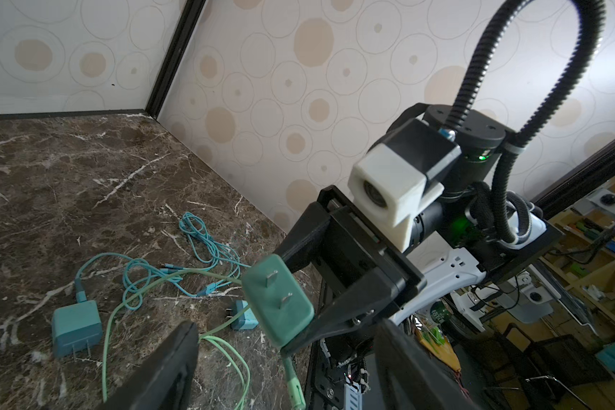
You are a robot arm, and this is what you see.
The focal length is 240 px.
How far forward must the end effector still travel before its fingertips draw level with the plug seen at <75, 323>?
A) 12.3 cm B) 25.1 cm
A

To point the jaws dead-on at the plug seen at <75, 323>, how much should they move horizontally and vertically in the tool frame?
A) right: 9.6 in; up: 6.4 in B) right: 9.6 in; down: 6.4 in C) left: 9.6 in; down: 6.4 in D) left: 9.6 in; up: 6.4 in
C

